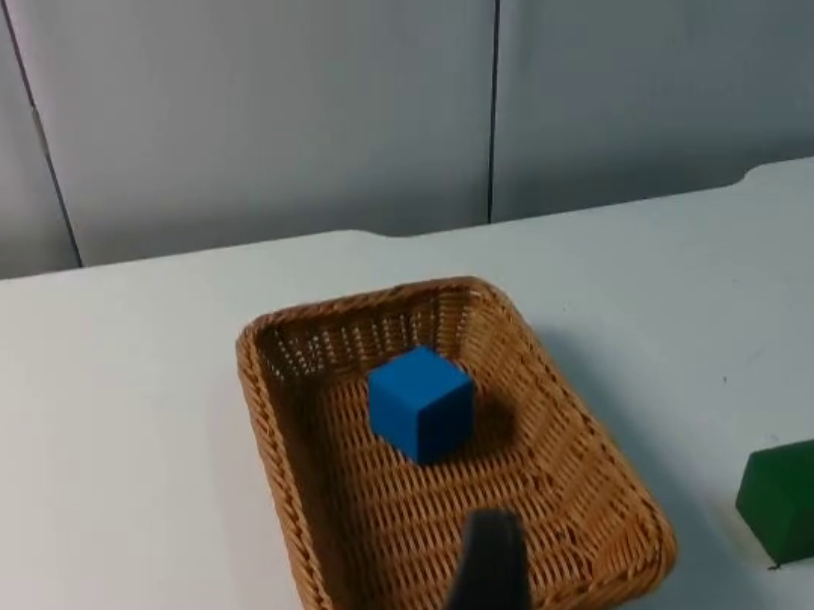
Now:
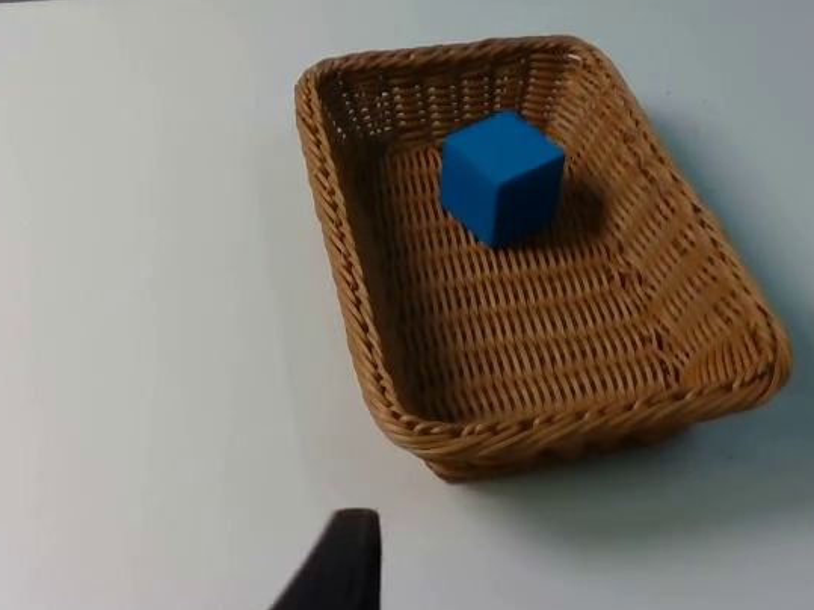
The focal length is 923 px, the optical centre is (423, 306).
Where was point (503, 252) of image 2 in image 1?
[429, 467]
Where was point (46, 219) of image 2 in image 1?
[15, 481]
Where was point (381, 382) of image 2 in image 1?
[322, 604]
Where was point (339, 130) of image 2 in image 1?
[277, 373]
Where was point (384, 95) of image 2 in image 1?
[315, 339]
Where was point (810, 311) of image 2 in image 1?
[701, 495]
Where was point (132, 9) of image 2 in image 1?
[89, 280]
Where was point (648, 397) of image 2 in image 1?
[557, 592]
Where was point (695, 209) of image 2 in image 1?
[585, 419]
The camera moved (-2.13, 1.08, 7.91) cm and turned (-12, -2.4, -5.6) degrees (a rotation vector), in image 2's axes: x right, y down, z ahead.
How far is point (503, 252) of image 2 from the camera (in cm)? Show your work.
In image 1: (429, 467)
Lens distortion: small
With the camera's turn undone = (429, 467) rotated by (12, 2.4, 5.6) degrees = (461, 274)
Parallax in x = 461 - 503 = -42 px
Pixels from centre = 461 - 423 = 38 px
Depth = (focal length * move right - pixels from centre * move ahead) / parallax = (923 * (-2.13) - 38 * 7.91) / (-42) = (-1965.99 - 300.58) / (-42) = -2266.57 / (-42) = 54.0 cm
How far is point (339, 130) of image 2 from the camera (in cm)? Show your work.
In image 1: (277, 373)
Lens distortion: small
With the camera's turn undone = (277, 373) rotated by (12, 2.4, 5.6) degrees = (319, 166)
Parallax in y = 166 - 130 = 36 px
Pixels from centre = 166 - 306 = -140 px
Depth = (focal length * move down - pixels from centre * move ahead) / parallax = (923 * 1.08 - (-140) * 7.91) / 36 = (996.84 - (-1107.4)) / 36 = 2104.24 / 36 = 58.5 cm
